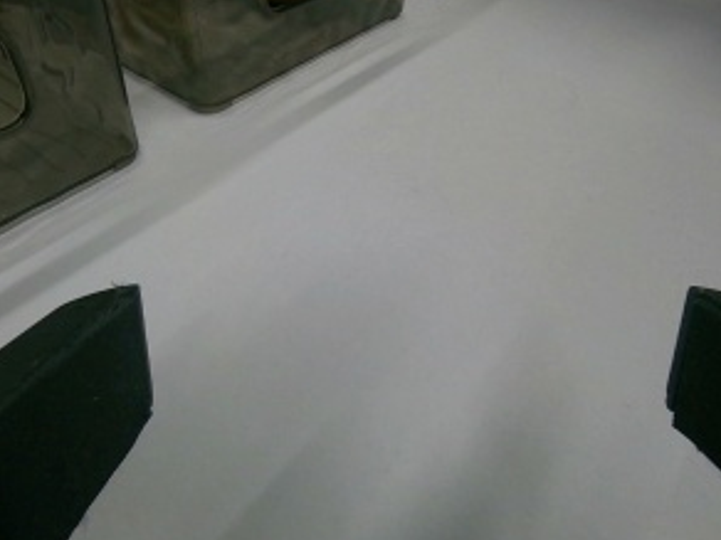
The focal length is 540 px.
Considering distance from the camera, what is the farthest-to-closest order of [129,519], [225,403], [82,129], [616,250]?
[616,250]
[82,129]
[225,403]
[129,519]

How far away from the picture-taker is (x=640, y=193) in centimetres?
22.1

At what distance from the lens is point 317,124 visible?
230mm

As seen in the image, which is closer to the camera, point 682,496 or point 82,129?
point 682,496

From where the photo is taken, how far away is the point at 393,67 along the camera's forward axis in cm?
26.7

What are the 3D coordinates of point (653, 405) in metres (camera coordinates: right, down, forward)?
(0.086, 0.040, 0.156)

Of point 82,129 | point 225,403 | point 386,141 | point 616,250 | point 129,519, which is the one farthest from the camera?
point 386,141

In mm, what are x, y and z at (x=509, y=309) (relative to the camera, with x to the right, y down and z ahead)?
(49, 13, 174)

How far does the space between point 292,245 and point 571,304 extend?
96mm

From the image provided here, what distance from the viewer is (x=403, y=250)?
187 millimetres

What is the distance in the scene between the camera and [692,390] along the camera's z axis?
83 millimetres

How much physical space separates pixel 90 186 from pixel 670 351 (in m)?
0.204

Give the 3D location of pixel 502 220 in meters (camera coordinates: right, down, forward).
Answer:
(0.053, -0.019, 0.201)

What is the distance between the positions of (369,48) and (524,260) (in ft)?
0.500

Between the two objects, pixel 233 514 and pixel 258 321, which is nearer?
pixel 233 514

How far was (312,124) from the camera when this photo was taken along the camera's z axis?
230 mm

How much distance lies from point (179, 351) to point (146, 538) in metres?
0.050

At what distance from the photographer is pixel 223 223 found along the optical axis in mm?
187

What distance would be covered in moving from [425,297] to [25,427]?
0.422ft

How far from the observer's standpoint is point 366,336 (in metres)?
0.162

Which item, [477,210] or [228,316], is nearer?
[228,316]

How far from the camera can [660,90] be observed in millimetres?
279
